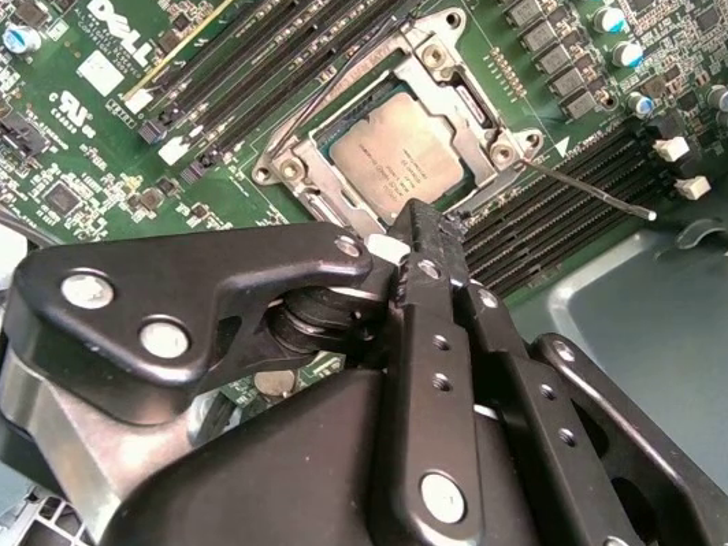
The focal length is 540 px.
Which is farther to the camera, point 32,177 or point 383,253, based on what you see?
point 32,177

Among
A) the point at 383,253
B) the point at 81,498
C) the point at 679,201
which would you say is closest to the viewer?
the point at 81,498

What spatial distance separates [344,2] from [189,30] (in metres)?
0.058

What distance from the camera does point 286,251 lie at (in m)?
0.103

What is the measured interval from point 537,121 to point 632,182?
50 mm

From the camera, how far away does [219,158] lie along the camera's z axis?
21.5 cm

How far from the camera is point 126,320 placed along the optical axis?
7.1cm

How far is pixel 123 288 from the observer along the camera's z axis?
0.076 metres

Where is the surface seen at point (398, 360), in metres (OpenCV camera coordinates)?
(0.006, 0.014, 0.088)

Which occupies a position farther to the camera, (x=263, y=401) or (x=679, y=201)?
(x=263, y=401)

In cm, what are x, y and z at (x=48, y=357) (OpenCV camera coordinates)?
(-3.9, 1.1, 6.8)

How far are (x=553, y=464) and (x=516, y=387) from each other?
0.058ft

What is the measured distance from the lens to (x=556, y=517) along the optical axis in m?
0.071

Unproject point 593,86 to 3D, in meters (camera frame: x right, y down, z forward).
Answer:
(0.088, -0.072, 0.202)

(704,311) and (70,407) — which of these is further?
(704,311)

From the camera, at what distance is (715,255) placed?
19.9cm

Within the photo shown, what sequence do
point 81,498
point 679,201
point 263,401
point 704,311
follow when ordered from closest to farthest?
point 81,498
point 704,311
point 679,201
point 263,401

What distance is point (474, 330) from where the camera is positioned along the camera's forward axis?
0.113m

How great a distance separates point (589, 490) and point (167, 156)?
0.181 m

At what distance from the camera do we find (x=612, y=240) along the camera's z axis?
0.767 feet

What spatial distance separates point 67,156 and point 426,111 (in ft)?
0.476

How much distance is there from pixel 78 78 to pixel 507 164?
0.168 m

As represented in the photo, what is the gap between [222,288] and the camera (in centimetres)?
8.6
